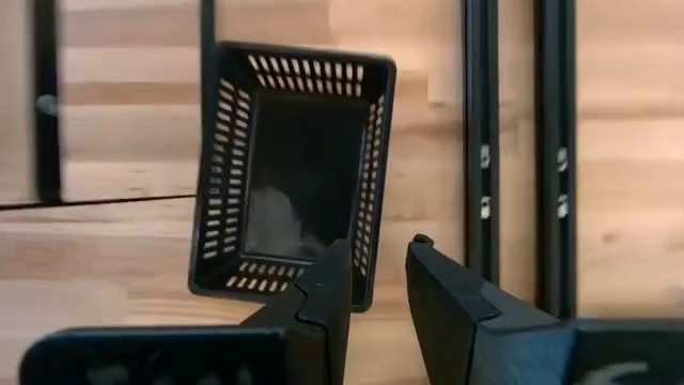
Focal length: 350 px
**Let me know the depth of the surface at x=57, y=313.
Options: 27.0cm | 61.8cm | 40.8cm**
27.0cm

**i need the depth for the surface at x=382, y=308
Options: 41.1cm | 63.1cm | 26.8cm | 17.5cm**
26.8cm

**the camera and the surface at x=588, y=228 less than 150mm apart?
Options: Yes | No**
No

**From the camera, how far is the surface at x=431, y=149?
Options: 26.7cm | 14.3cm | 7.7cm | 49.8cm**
26.7cm

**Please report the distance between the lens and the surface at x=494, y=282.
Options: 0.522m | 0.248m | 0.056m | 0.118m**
0.248m

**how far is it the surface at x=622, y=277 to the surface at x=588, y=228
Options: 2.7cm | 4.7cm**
4.7cm

